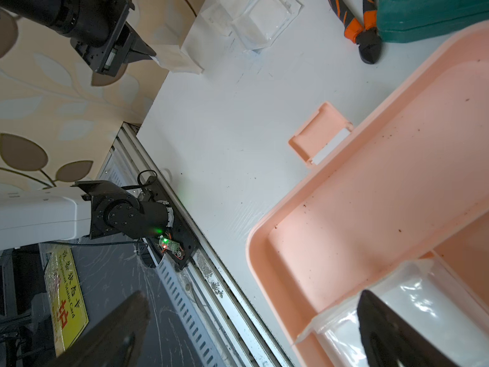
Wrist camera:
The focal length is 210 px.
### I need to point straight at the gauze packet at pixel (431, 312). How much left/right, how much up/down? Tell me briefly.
Roughly 11.3 cm to the right and 3.7 cm down.

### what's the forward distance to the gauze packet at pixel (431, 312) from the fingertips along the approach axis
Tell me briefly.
Close to 2.2 cm.

